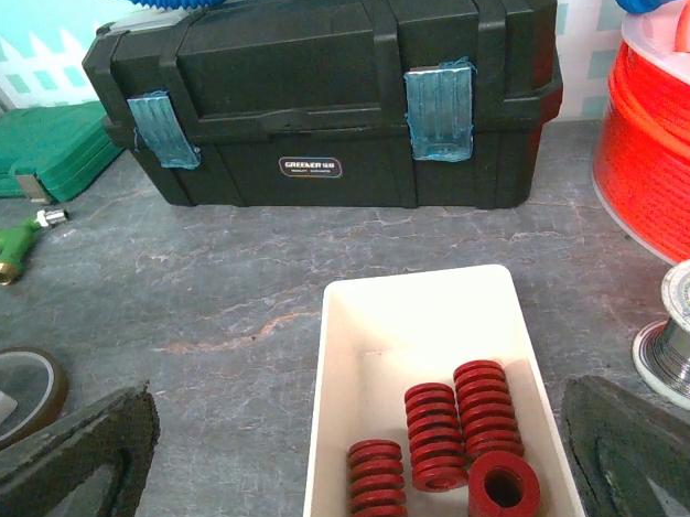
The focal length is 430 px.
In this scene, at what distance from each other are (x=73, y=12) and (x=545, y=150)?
628mm

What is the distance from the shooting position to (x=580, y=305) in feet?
0.983

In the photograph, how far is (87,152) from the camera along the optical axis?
1.850ft

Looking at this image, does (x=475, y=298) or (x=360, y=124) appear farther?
(x=360, y=124)

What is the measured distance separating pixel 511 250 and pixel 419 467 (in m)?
0.198

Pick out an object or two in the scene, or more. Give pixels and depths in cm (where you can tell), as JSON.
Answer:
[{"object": "small white bin", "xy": [337, 370], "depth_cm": 24.4}, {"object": "tape roll", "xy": [21, 385], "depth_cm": 35.1}, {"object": "wire spool", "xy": [677, 326]}]

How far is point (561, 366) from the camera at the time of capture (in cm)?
27.2

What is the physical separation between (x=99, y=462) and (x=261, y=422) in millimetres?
222

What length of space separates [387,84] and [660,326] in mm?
242

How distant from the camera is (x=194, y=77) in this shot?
13.81 inches

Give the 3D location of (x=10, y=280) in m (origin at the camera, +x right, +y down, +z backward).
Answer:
(-0.355, 0.023, -0.447)

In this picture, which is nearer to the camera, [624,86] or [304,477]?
[304,477]

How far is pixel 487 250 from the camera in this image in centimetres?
35.2

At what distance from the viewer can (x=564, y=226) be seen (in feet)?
1.161

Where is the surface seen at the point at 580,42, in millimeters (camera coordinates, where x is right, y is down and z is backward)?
(244, -224, -439)

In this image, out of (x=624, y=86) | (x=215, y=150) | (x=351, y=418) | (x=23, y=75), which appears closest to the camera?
(x=351, y=418)

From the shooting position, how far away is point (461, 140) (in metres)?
0.322

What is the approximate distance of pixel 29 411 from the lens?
33.0cm
